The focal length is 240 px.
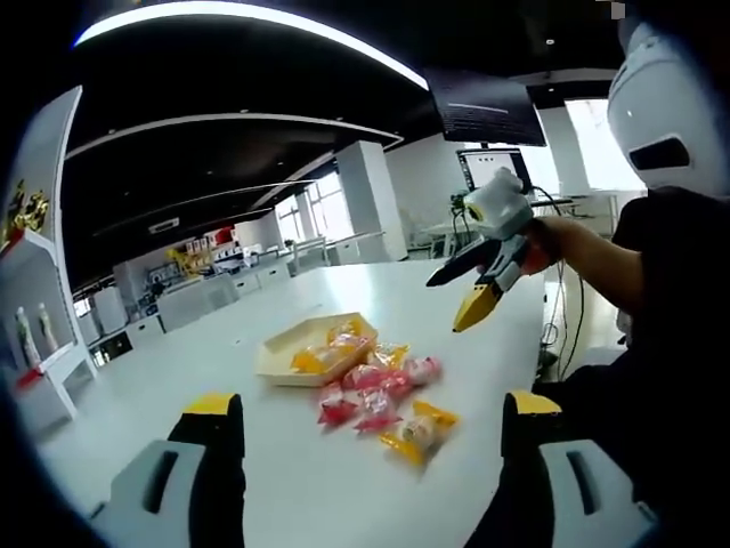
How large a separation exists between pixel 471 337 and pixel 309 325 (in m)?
0.307

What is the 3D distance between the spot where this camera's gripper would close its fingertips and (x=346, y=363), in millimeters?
187

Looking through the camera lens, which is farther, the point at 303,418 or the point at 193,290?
the point at 193,290

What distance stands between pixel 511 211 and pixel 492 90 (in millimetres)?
926

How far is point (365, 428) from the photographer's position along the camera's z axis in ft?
0.663

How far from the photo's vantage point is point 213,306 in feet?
3.244

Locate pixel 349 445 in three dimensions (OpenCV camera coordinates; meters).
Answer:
(-0.022, 0.163, 0.192)

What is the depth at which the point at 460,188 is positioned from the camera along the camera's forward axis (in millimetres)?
4270

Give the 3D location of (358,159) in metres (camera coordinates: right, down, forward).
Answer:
(-0.259, -2.191, 4.061)

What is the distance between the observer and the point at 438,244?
2552mm

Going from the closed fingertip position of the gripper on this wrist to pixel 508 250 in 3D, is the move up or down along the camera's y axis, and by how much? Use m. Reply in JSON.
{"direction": "up", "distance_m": 0.082}

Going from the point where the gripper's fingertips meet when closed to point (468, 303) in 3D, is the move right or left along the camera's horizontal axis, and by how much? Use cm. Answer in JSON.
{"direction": "right", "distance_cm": 10.1}

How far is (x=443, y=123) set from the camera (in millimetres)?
700

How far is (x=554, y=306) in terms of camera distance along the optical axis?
1.483 m

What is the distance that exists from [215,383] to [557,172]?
4.790 m

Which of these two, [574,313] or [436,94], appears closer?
[436,94]

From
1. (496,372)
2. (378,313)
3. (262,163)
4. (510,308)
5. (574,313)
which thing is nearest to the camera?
(496,372)

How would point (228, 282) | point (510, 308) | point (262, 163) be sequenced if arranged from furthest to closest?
1. point (262, 163)
2. point (228, 282)
3. point (510, 308)

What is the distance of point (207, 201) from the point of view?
450.9cm

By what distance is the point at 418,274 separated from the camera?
0.743m

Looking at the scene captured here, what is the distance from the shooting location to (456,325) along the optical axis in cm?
22.9

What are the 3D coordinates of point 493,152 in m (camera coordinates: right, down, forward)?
(0.521, -0.543, 0.843)

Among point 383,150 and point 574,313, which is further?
point 383,150

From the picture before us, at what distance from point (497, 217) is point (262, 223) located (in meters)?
6.292

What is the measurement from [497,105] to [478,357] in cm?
101.3

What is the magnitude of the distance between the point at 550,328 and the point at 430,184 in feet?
13.094

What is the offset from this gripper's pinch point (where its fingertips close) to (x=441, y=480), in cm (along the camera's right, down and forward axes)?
(5.7, 10.7, 0.8)
